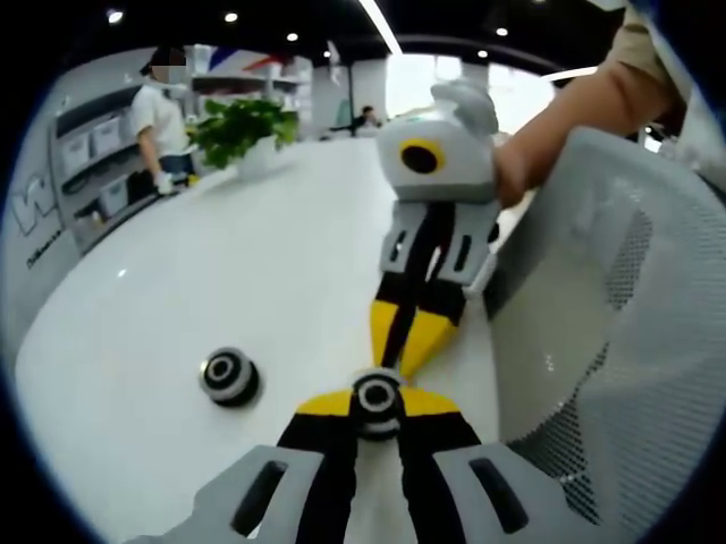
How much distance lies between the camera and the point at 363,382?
0.429ft

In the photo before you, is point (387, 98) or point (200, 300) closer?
point (200, 300)

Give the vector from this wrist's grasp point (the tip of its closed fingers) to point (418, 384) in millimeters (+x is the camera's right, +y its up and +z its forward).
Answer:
(27, -11, 30)

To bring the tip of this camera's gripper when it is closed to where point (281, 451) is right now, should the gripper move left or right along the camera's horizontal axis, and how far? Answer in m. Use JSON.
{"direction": "left", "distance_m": 0.031}

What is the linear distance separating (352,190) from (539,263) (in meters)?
0.37

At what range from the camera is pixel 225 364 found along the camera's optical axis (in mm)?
135

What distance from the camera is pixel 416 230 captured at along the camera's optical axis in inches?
6.38

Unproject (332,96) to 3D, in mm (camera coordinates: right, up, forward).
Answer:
(-727, 3511, 3655)

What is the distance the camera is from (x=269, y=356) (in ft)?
0.54

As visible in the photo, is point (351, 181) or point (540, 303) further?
point (351, 181)

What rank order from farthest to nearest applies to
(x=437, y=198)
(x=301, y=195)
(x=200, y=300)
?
(x=301, y=195) > (x=200, y=300) > (x=437, y=198)

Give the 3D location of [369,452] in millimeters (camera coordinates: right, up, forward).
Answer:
(-1, -98, 111)

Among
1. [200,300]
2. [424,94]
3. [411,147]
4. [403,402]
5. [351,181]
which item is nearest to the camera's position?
[403,402]

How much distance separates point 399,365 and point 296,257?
0.575 ft

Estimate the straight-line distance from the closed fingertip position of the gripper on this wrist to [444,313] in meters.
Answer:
0.06

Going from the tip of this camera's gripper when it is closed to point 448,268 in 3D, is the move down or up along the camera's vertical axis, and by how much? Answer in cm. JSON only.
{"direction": "up", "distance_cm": 6.5}

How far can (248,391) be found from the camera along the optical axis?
13.0 cm

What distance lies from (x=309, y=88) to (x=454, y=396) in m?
4.74

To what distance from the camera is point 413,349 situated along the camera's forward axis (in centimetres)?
14.1

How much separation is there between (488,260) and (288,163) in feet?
2.91

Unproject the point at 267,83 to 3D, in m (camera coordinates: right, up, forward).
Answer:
(-1.337, 2.530, 2.141)

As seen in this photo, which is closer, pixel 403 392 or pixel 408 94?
pixel 403 392

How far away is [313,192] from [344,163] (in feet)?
0.99

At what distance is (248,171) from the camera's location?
63.9 cm

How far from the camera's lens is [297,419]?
0.08m

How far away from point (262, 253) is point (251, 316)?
0.366ft

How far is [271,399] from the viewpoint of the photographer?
136 millimetres
